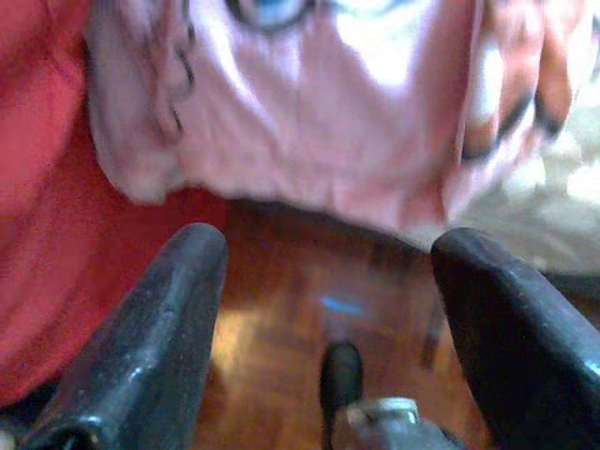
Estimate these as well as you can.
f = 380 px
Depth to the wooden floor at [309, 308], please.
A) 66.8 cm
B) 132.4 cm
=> A
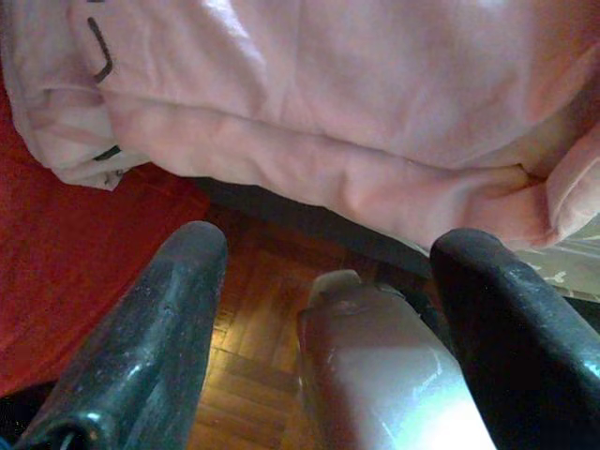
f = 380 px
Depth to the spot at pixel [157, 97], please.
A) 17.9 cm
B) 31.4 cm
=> A
